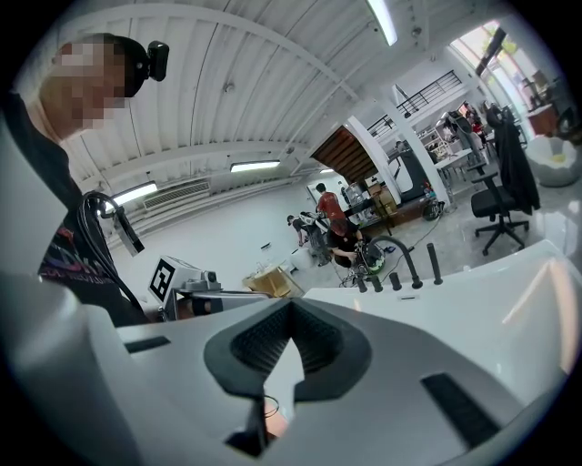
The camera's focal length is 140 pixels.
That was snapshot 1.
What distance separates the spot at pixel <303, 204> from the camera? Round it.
4.5 metres

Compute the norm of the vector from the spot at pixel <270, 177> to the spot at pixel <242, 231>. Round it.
1.7 metres

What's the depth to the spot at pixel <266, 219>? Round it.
3.6 metres

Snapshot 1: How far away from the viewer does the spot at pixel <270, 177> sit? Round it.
3.7 metres

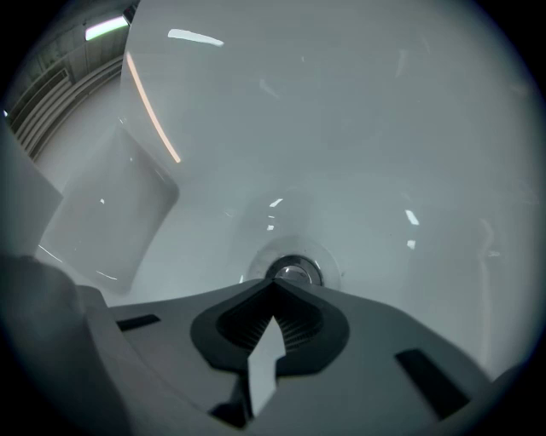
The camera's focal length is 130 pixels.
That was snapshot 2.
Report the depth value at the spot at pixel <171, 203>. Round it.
0.4 metres

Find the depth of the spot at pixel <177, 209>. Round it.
0.4 metres

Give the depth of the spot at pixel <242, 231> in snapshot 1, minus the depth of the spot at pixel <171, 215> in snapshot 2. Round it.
2.8 metres

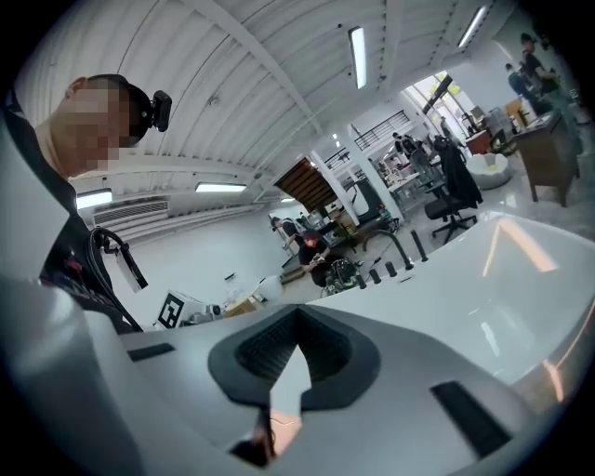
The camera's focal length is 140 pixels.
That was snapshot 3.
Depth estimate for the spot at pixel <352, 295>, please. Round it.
0.8 metres

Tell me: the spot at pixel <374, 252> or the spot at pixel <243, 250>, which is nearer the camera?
the spot at pixel <374, 252>

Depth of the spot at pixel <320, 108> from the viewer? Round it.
1.9 metres

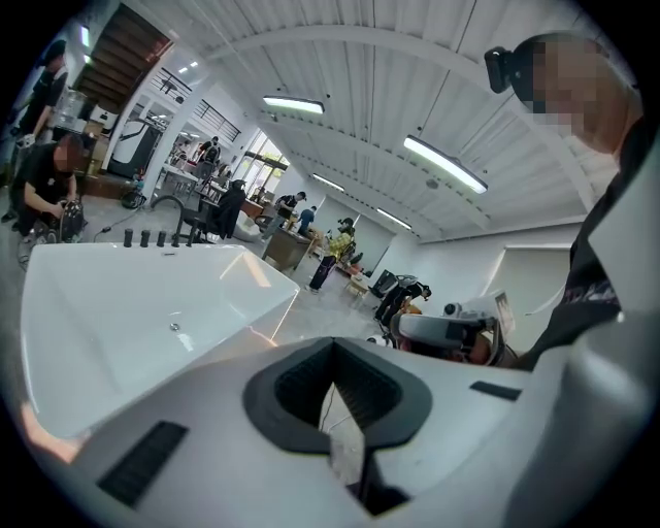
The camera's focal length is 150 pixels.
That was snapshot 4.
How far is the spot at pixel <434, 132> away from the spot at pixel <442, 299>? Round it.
3.0 metres

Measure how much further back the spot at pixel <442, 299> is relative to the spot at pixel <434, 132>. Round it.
1.5 metres

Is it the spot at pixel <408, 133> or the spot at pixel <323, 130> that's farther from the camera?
the spot at pixel <323, 130>

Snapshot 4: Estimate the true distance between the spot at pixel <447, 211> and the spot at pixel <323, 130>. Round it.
3.0 metres

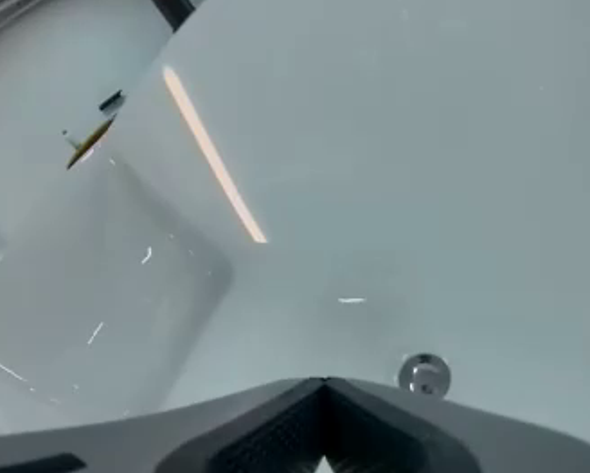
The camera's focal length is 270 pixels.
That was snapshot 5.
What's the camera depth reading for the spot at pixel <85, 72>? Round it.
2.1 metres

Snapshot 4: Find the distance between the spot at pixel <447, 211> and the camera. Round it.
2.9 metres

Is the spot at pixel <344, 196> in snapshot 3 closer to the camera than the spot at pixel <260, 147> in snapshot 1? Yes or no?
no

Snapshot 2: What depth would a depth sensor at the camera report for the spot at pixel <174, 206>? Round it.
0.4 metres

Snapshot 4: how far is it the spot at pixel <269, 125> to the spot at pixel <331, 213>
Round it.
2.9 metres

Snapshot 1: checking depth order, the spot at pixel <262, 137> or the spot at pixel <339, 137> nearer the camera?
the spot at pixel <262, 137>

